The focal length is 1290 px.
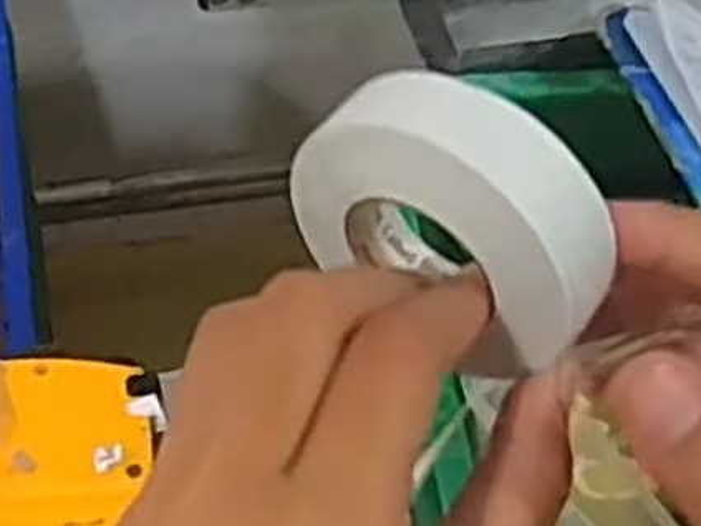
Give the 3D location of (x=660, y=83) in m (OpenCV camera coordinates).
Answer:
(0.133, -0.078, 0.568)

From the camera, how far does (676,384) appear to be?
0.221 metres

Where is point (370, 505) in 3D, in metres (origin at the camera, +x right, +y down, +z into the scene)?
(0.003, 0.039, 0.209)

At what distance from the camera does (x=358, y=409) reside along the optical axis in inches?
8.50

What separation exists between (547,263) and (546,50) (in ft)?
1.337

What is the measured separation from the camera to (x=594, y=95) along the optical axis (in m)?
0.618

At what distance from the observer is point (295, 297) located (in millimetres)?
223

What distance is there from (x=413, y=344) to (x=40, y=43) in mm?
1379

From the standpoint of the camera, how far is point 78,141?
159.9cm

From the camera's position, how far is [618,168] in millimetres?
624

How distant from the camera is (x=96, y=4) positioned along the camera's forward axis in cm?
149.0

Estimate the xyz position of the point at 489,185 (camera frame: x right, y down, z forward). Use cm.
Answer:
(2.4, -1.4, 22.9)

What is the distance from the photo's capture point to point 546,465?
24.5 centimetres

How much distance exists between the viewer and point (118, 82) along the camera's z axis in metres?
1.561

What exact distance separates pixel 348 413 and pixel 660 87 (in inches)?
15.35
